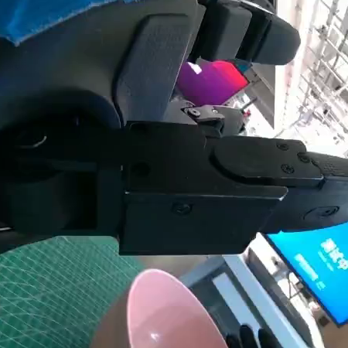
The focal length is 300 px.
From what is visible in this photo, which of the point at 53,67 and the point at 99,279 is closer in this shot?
the point at 53,67

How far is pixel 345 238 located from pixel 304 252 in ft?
0.541

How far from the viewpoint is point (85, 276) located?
39.5 cm

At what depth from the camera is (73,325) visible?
32.7 centimetres

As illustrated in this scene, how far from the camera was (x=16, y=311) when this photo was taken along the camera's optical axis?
0.927ft

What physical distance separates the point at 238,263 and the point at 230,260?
27mm

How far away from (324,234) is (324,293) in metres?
0.224

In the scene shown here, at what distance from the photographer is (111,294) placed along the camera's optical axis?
0.414 metres

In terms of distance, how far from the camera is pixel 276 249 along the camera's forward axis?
114.1 cm

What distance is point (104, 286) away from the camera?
413 mm

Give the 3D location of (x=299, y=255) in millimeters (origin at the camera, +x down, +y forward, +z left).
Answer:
(313, 1124, -481)

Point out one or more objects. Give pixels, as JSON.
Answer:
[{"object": "bowl", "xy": [165, 321]}]

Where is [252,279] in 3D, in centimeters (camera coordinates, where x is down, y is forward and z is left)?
(34.4, 97.0, -25.6)

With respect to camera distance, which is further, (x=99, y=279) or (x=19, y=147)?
(x=99, y=279)

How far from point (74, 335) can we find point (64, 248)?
0.110 metres

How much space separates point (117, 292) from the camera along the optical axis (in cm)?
42.9

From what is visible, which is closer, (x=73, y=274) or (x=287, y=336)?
(x=73, y=274)

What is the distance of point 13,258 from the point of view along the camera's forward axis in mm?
318
